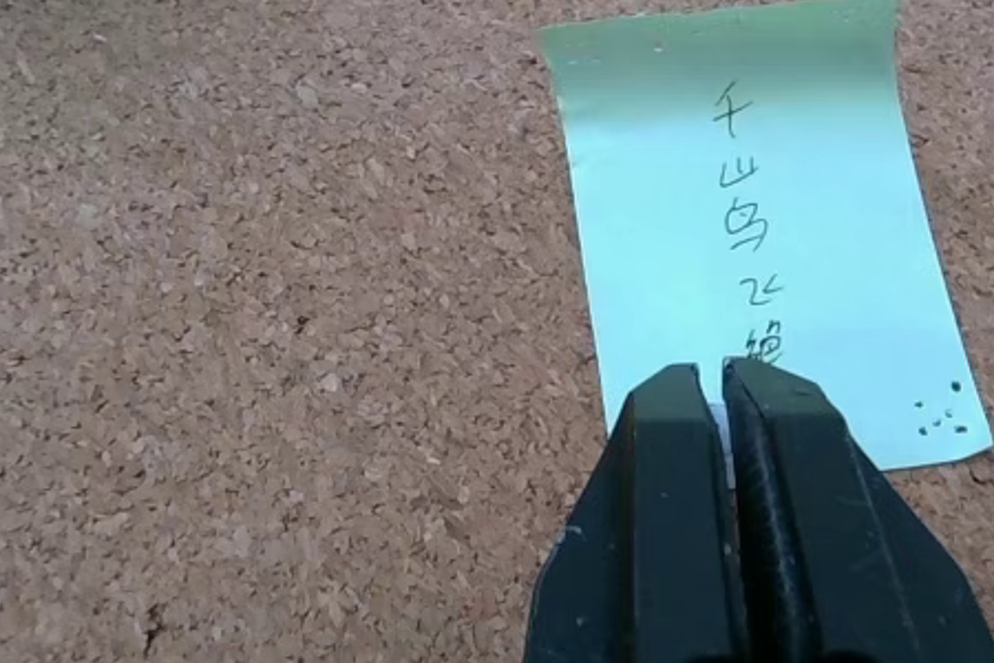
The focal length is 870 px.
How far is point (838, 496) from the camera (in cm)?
7.1
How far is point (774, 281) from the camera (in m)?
0.125
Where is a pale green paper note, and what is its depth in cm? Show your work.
Location: (747, 191)
Endpoints: (586, 271), (924, 215)
Size in the image = sqrt((924 - 586)^2 + (271 - 215)^2) = 343 px
Physical size: about 5.3 cm
Distance = focal length * physical size / size in the image = 870 * 5.3 / 343 = 13.4 cm
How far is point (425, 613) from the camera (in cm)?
10.2
